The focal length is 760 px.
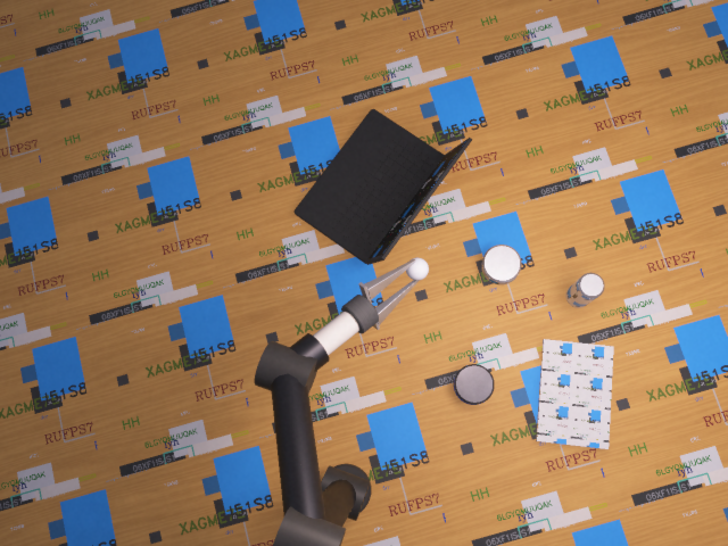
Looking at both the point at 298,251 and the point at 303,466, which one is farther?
the point at 298,251

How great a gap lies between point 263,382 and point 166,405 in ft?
1.53

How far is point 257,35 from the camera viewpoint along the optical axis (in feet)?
6.05

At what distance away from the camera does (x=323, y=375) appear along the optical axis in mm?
1669

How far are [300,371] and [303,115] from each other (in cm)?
74.0

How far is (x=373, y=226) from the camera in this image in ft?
5.64

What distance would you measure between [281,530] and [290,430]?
0.563 ft

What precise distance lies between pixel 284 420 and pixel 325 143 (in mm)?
769

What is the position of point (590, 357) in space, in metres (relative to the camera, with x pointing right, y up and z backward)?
(0.485, -0.181, -1.630)

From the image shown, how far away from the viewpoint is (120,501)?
5.382ft

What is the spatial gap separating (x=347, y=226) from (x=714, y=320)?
823 millimetres

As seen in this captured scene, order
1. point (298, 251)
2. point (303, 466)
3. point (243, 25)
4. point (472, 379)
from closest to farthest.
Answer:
1. point (303, 466)
2. point (472, 379)
3. point (298, 251)
4. point (243, 25)

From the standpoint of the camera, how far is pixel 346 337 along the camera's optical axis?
4.443ft

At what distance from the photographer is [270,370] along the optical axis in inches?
50.83

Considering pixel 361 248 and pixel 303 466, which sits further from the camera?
pixel 361 248

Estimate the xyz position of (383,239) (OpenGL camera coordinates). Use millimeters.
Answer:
(44, 74, -1678)

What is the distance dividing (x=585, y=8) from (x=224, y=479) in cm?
136.1

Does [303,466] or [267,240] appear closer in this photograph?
[303,466]

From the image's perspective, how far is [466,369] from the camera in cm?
161.9

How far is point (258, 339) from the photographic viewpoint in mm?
1694

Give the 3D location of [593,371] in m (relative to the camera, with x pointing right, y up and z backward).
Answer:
(0.488, -0.210, -1.624)

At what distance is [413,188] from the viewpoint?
1.73 metres

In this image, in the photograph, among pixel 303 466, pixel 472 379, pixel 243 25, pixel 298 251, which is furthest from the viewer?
pixel 243 25
